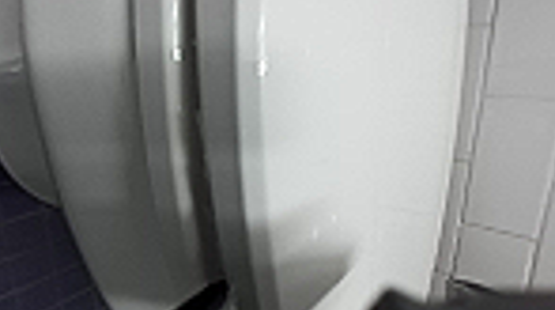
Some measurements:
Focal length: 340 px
Ranking pixel (447,247) and pixel (500,1) by distance from the camera, which comes out farther?
Answer: That would be pixel (447,247).
Range to pixel (454,183)?
Answer: Looks like 44.5 cm.
is the camera less than 80 cm away from pixel (1,107)
Answer: Yep.
Does the camera see pixel (100,130) at a greater distance than pixel (481,172)?
Answer: Nope.
What's the distance from my viewpoint to pixel (28,28)?
Answer: Estimated at 12.1 cm.
